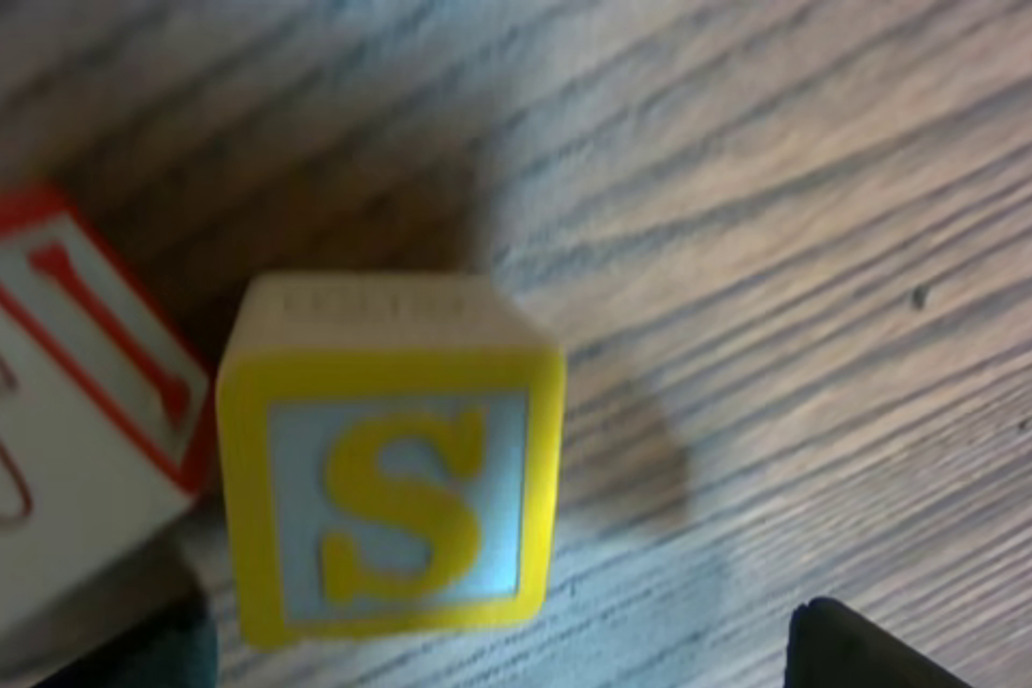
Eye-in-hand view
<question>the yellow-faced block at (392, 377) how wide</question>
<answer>That'd be about 3.1 cm.</answer>
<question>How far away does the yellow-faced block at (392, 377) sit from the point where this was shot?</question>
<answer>About 6.1 cm from the camera.</answer>
